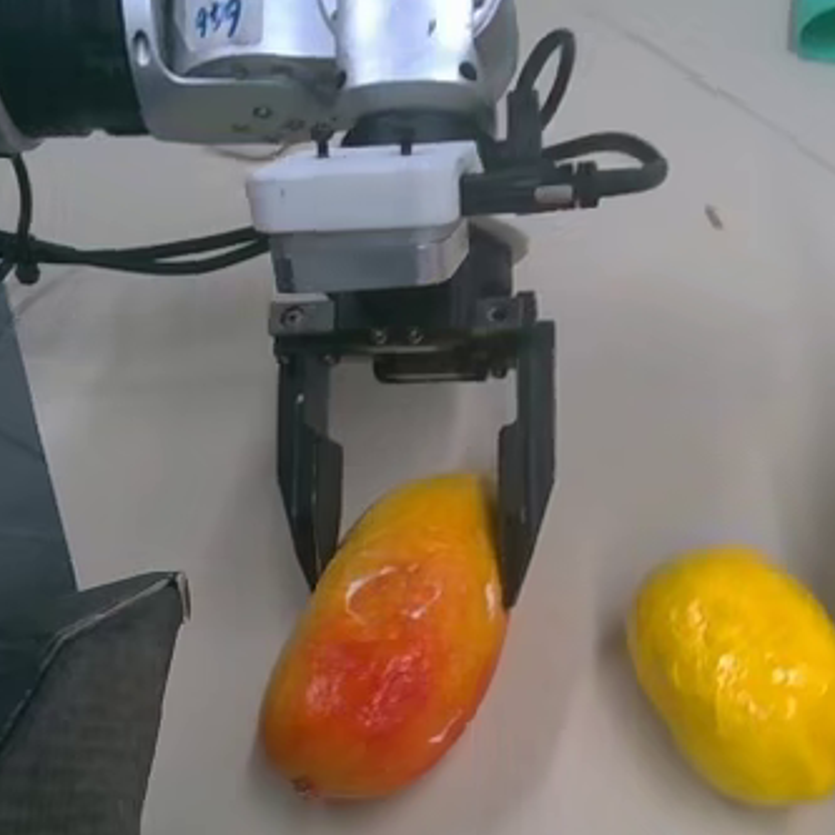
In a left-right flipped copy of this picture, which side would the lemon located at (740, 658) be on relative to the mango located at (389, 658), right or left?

left

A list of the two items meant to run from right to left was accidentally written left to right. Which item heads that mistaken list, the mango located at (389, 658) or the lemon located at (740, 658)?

the mango

